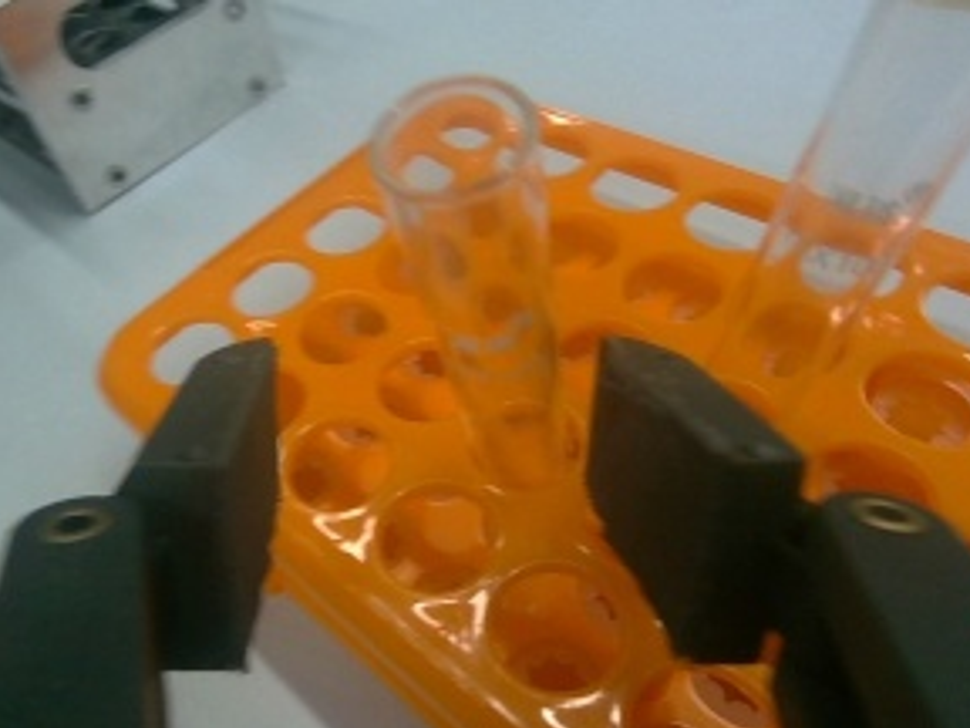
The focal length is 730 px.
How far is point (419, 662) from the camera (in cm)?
10.4
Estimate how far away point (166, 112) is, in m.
0.272
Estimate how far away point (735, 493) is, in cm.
6.9
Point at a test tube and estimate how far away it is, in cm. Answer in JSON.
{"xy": [941, 55], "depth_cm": 6.8}
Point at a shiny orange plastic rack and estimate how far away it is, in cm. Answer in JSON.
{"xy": [466, 581], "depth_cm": 10.9}
